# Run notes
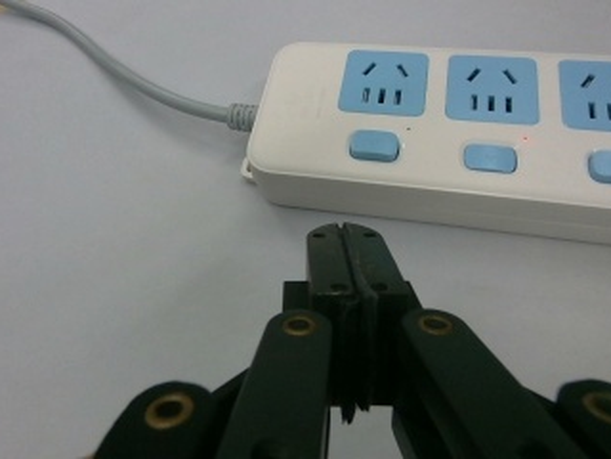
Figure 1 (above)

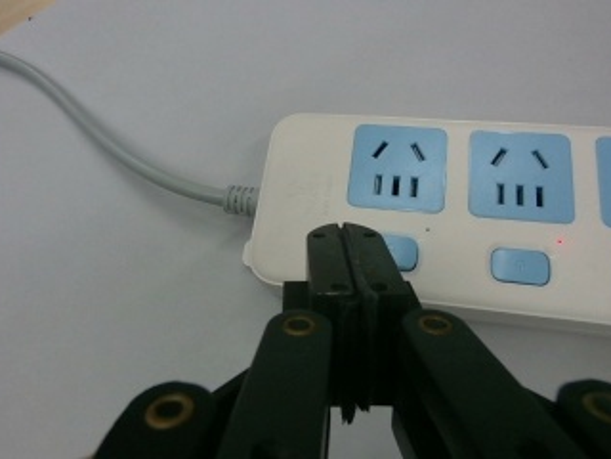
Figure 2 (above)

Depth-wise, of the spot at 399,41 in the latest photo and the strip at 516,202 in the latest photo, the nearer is the strip at 516,202 in the latest photo.
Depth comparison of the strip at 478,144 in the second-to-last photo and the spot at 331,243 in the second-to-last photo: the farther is the strip at 478,144 in the second-to-last photo.
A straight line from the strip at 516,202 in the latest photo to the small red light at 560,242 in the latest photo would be 19 millimetres long.
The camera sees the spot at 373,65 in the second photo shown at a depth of 206 millimetres.
